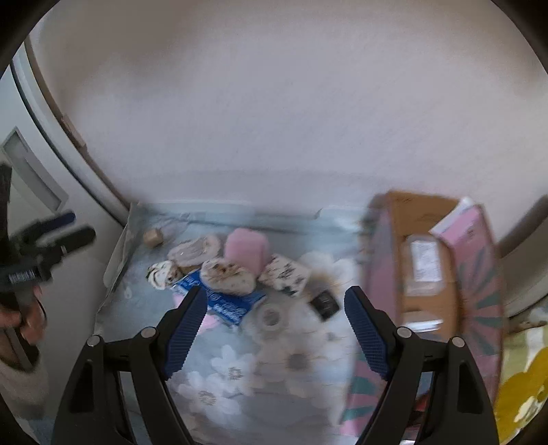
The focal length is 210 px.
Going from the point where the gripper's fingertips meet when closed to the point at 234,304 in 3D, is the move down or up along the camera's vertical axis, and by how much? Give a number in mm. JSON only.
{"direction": "down", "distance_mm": 47}

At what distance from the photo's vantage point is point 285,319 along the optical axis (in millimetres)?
251

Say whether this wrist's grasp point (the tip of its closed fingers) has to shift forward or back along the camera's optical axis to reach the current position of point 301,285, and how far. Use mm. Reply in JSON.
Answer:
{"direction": "forward", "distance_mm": 123}

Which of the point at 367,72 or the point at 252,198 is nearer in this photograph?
the point at 367,72

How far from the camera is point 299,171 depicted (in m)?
0.250

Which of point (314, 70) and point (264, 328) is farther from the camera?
point (264, 328)

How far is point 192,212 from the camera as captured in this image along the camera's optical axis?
353 mm

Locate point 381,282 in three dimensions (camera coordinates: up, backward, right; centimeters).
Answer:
(-5.4, -20.5, 11.7)

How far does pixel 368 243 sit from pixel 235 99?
257 mm

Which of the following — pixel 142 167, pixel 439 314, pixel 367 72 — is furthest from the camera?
pixel 142 167

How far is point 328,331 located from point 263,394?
0.115 metres

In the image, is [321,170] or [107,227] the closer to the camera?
[321,170]

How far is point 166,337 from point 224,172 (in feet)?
0.774

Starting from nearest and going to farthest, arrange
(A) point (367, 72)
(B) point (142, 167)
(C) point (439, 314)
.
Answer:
(A) point (367, 72)
(C) point (439, 314)
(B) point (142, 167)

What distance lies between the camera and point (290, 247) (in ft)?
1.000

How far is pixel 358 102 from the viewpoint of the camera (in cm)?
15.9

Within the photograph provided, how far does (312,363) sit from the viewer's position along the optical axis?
217 mm

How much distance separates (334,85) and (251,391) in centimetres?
34.2

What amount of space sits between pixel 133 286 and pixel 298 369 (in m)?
0.297

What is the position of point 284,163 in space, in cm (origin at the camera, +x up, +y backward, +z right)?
(8.2, -24.3, 1.3)

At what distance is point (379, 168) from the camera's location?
0.714ft

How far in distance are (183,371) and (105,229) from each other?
11.67 inches

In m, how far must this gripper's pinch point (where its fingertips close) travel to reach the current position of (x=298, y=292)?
0.128

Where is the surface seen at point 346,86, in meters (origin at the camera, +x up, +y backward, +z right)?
(0.131, -0.149, 0.066)

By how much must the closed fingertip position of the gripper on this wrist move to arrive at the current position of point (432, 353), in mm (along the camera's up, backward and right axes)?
(-12, 73, 62)

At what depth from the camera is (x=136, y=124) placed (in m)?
0.210

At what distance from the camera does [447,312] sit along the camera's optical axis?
206mm
